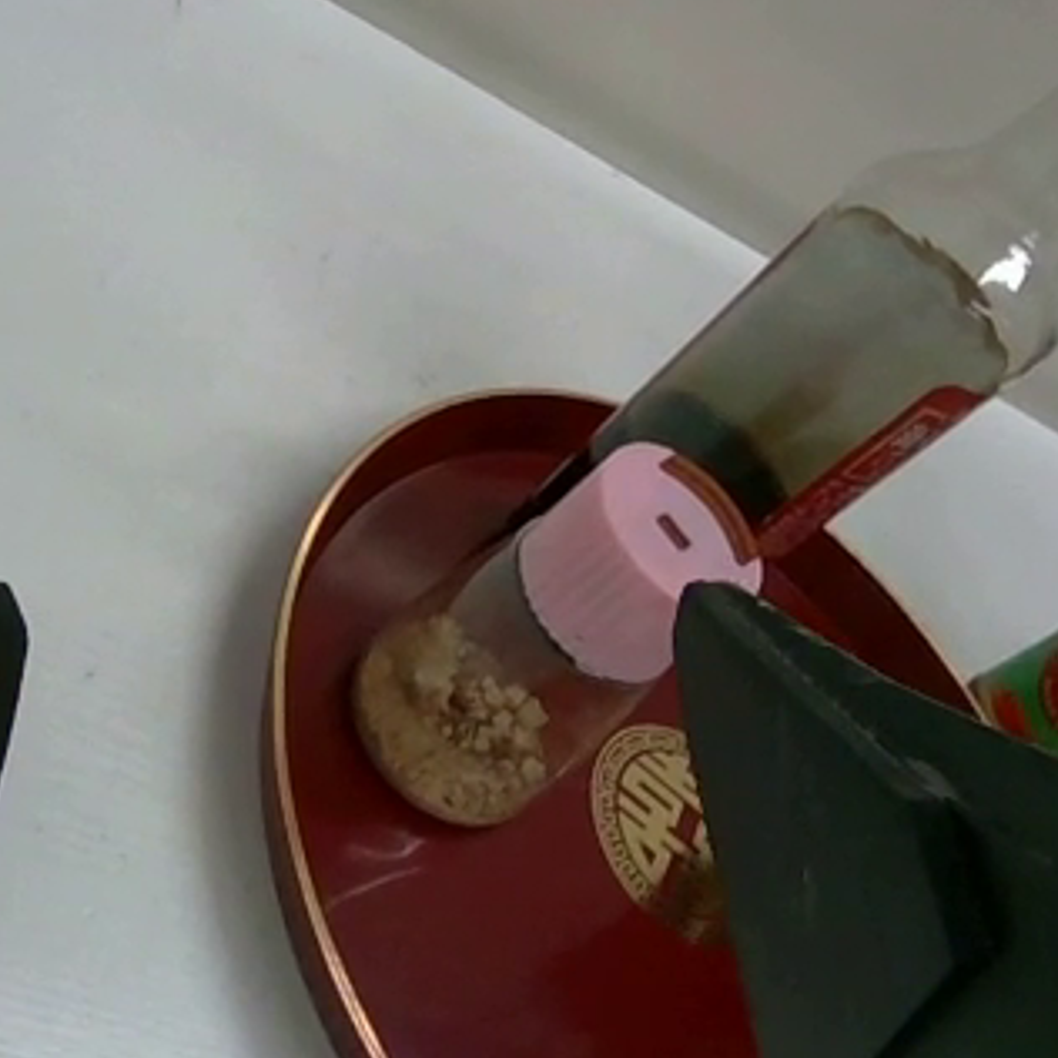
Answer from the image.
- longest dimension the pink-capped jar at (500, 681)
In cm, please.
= 11.4
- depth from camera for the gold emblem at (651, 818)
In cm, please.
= 39.2
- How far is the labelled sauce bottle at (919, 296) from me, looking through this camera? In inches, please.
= 12.1
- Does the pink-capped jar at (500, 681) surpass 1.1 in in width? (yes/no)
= Yes
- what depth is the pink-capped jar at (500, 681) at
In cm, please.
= 31.9
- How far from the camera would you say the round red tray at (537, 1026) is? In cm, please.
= 33.0
